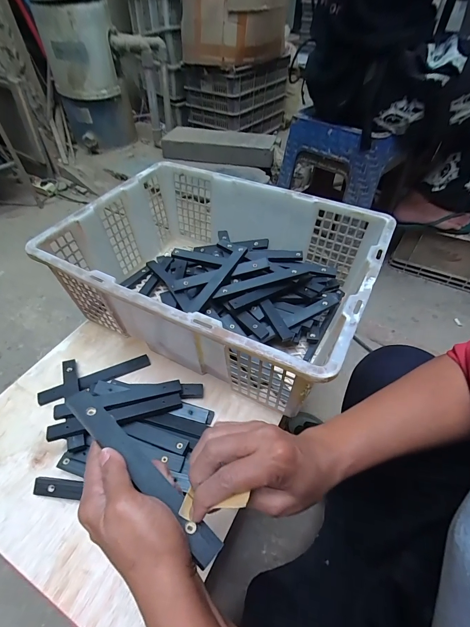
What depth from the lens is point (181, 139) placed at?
1.580 m

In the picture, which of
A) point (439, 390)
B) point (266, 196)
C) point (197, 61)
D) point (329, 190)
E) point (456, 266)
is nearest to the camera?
point (439, 390)

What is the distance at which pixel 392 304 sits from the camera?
1077 mm

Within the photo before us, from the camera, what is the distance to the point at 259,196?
581 millimetres

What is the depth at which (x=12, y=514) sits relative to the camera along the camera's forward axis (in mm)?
337

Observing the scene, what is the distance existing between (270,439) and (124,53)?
1.826 metres

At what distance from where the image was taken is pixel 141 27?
67.59 inches

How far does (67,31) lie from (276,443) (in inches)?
68.84

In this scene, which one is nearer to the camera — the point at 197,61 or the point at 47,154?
the point at 47,154

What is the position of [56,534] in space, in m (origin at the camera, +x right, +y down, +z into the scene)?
(-0.213, 0.265, 0.325)

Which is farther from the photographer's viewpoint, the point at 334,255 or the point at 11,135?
the point at 11,135

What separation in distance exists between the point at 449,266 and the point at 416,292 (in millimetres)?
146

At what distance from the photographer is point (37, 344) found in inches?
35.92

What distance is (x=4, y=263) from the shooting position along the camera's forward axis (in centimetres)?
114.6

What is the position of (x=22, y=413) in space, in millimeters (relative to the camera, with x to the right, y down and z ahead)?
(-321, 153, 426)

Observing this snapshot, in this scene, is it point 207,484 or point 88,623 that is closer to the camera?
point 207,484

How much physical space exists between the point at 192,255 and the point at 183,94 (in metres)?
1.671

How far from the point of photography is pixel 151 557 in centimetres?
16.7

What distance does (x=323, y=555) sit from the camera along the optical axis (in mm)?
458

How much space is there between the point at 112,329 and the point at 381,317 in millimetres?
869

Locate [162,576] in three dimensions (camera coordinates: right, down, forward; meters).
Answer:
(-0.044, 0.158, 0.163)

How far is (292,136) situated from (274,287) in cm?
62.2

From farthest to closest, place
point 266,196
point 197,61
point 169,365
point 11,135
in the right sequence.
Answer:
point 197,61, point 11,135, point 266,196, point 169,365
